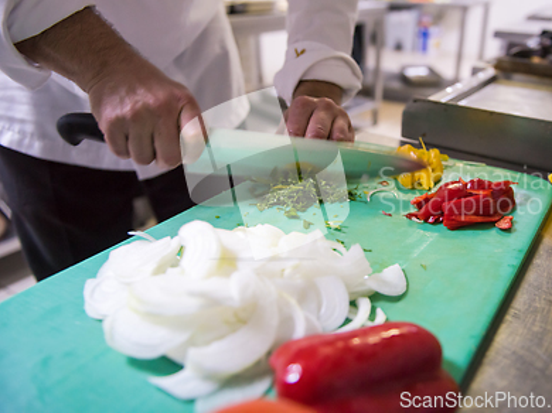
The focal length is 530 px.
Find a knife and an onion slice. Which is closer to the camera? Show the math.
Knife: pixel (261, 156), depth: about 52.9 cm
Onion slice: pixel (142, 334), depth: about 35.7 cm
Compare the depths: 35.7 < 52.9
Closer to the camera: onion slice
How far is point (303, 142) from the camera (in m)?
0.512
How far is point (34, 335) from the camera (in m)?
0.392
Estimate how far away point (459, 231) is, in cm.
51.6
